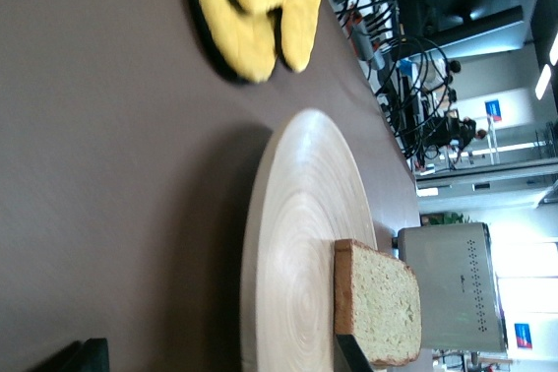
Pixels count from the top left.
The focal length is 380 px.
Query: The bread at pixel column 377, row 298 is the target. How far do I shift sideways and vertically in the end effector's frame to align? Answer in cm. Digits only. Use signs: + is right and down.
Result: [+14, +5]
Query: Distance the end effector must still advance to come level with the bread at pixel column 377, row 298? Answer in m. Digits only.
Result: 0.20
